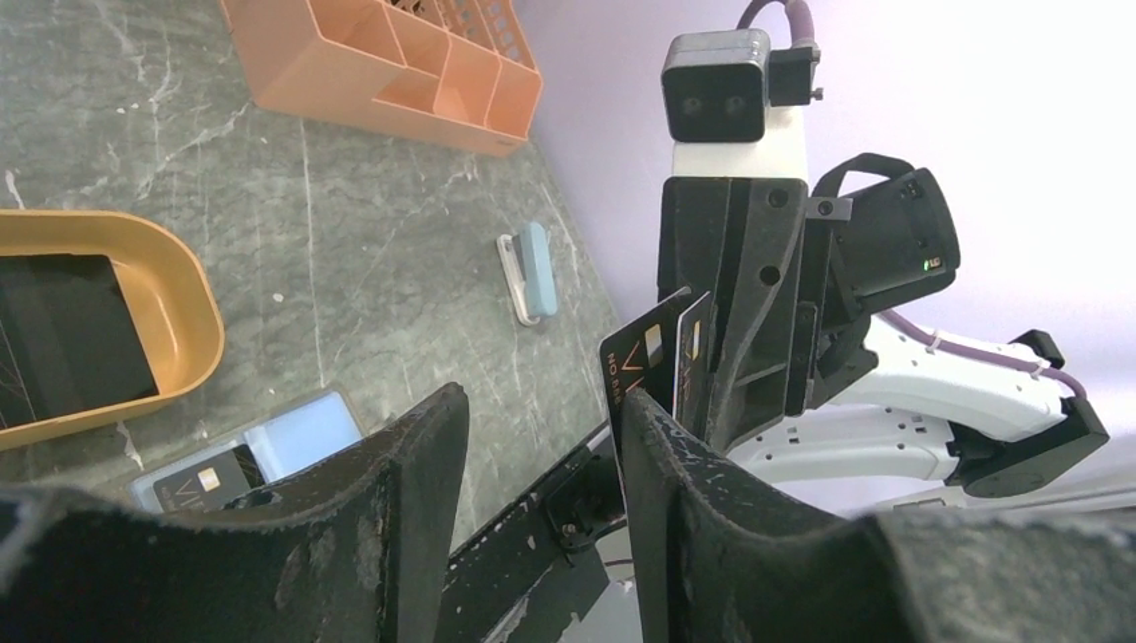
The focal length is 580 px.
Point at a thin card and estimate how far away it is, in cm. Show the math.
Pixel: (636, 348)
Endpoints: (601, 349), (676, 363)
Size in the image = √((676 − 601)² + (363 − 349)²) = 76 px
Physical size ≈ 2.1 cm
Depth = focal length × physical size / size in the image = 580 × 2.1 / 76 = 16.0 cm
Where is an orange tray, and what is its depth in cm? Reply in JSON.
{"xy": [399, 67], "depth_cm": 46.2}
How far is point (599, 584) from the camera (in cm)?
56.4
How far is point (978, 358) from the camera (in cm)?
40.7
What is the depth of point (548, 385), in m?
0.623
